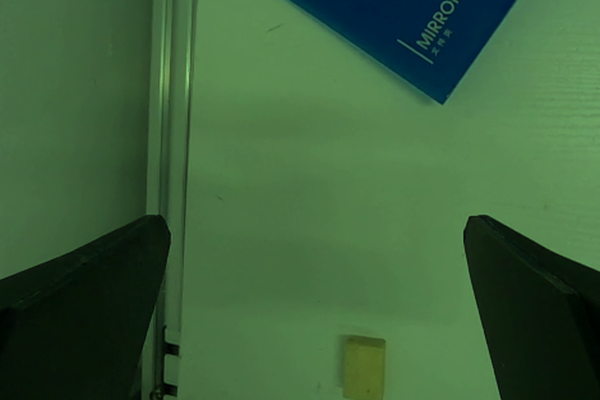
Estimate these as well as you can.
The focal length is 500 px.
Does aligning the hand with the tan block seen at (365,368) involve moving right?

Yes

